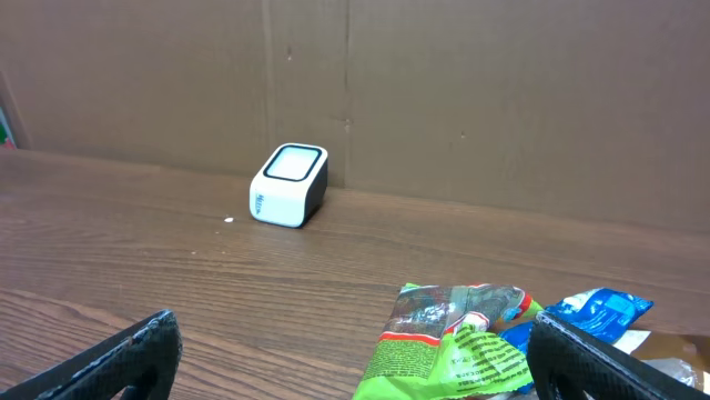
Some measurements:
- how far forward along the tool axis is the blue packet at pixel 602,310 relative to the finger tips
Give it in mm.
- 163 millimeters
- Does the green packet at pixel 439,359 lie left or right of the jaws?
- right
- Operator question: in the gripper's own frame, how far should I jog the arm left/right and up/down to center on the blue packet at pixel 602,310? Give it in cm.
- 21.0 centimeters right and 13.9 centimeters down
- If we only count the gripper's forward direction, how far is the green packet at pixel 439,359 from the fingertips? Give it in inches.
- 4.4 inches
